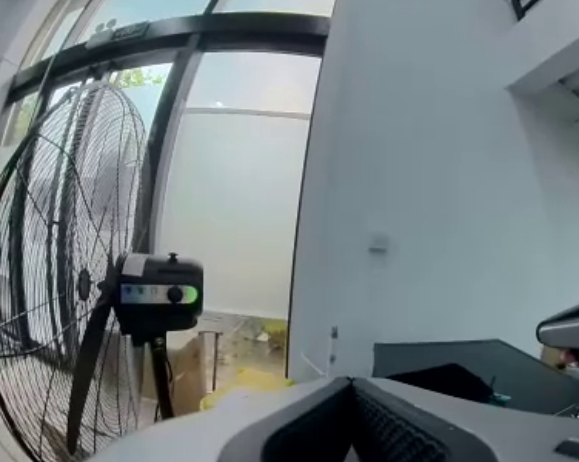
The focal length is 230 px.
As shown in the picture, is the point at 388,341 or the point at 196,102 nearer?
the point at 388,341

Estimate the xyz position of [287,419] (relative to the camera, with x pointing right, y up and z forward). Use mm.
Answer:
(-4, -62, 64)

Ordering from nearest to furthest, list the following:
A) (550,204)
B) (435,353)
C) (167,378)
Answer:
(167,378) → (435,353) → (550,204)

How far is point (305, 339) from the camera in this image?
3.233ft

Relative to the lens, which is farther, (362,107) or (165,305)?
(362,107)

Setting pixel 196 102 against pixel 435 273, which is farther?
pixel 196 102

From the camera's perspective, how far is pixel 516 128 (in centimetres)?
94.6

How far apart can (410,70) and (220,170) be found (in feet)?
3.831

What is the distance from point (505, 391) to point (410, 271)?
66.7 cm

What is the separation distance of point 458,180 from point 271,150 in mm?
1030

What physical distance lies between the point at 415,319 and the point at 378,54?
138.2cm

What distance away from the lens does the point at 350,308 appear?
3.215 ft

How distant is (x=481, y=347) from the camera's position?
626 mm

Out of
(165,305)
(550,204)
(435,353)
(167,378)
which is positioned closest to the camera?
(165,305)

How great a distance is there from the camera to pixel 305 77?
1400 millimetres

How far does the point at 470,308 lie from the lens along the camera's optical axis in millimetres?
913

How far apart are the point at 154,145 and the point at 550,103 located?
8.722ft

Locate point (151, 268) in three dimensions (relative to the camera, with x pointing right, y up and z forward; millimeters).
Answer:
(-278, -67, 458)

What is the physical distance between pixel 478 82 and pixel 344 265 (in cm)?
134.6

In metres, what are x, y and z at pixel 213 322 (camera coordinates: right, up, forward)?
(-0.445, -0.497, 1.273)

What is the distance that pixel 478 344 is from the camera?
658mm

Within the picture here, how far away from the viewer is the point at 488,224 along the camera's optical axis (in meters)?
0.933

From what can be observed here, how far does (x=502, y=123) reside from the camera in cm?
95.6
